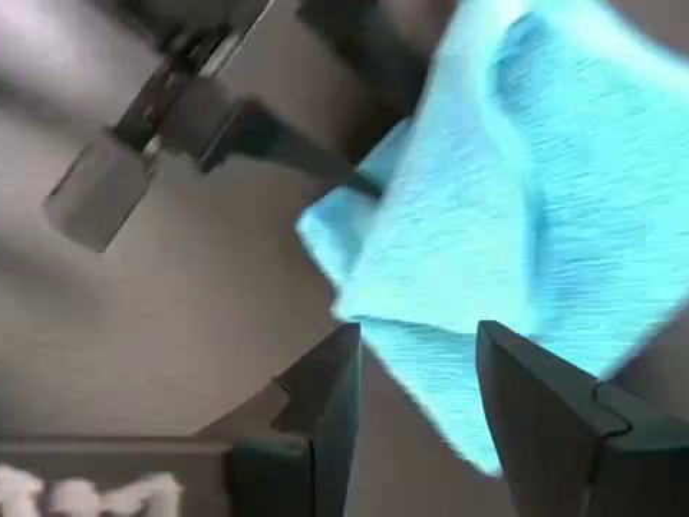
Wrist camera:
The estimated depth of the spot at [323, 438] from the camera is 6.3 cm.
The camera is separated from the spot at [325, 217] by 21.4 cm.
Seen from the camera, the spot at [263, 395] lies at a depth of 6.9 cm.
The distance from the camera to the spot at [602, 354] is 15.7 cm.
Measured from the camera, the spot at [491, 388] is 9.1 cm away.
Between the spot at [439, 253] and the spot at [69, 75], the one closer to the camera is the spot at [439, 253].
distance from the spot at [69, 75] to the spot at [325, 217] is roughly 24.0 cm
